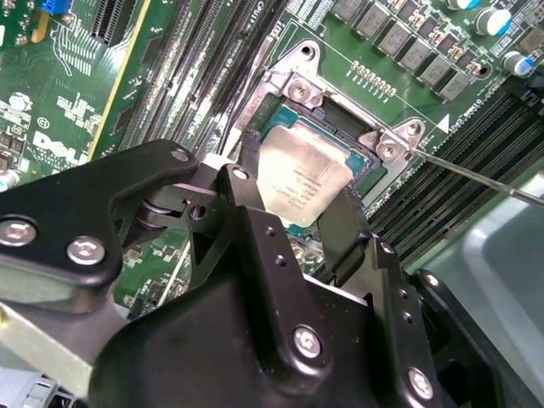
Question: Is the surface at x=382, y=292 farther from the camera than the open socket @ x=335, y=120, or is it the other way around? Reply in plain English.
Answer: The open socket @ x=335, y=120 sits farther back.

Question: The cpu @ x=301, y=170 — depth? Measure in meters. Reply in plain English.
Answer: About 0.146 m from the camera.

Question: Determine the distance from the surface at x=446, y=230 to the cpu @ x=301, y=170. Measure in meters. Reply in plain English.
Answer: About 0.085 m apart.

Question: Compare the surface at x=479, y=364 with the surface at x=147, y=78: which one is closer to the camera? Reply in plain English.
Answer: The surface at x=479, y=364 is the nearer one.

